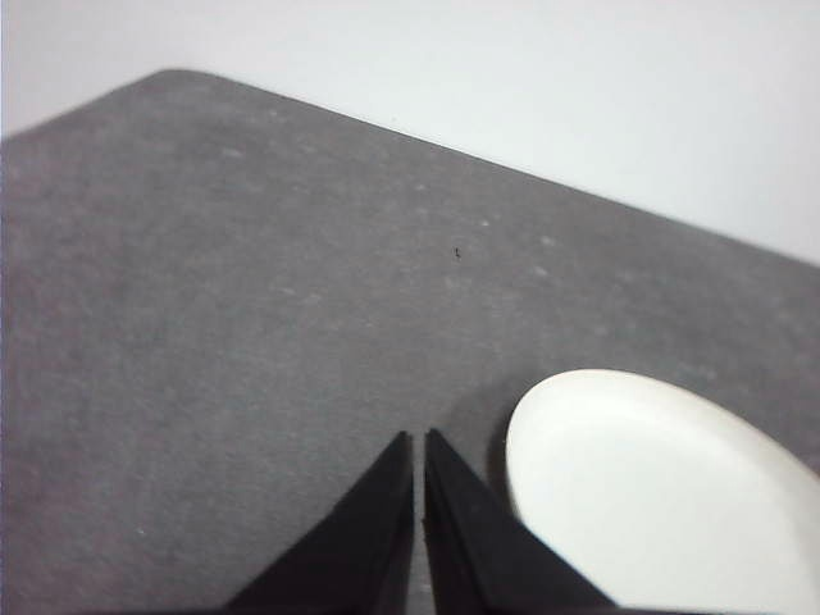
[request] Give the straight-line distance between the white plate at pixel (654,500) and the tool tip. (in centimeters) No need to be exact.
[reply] Around 23 centimeters
